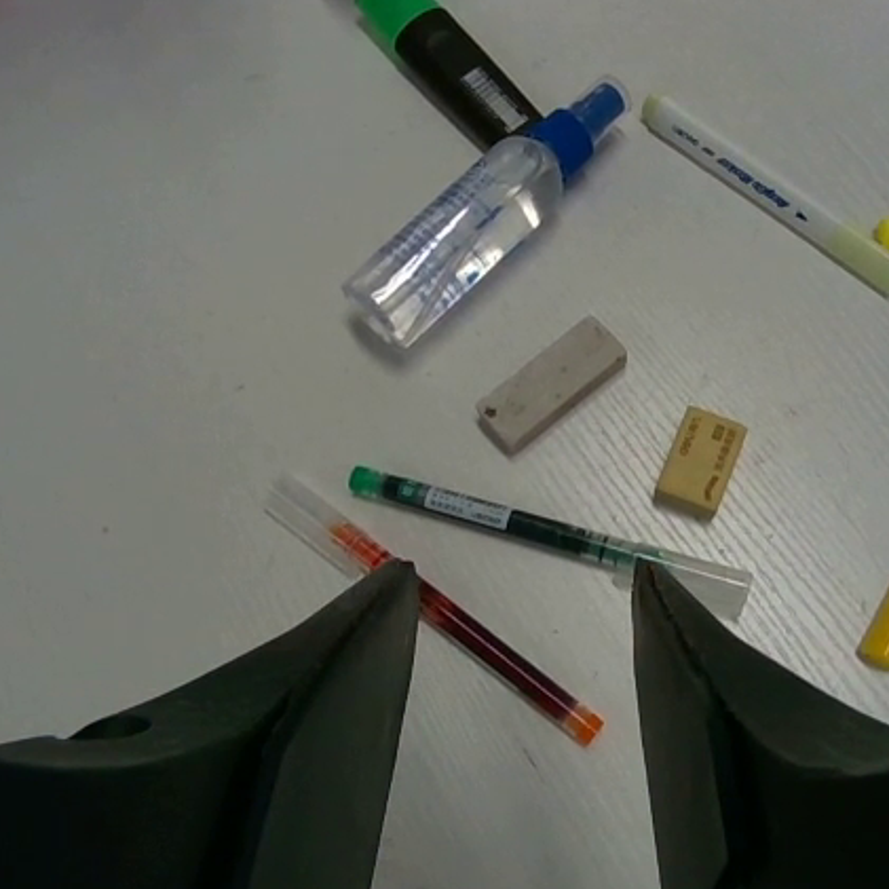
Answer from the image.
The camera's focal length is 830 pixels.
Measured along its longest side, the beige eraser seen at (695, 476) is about 3.4 cm.
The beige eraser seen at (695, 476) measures 2.2 cm across.
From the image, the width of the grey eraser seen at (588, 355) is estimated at 2.2 cm.
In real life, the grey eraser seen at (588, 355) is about 5.6 cm long.
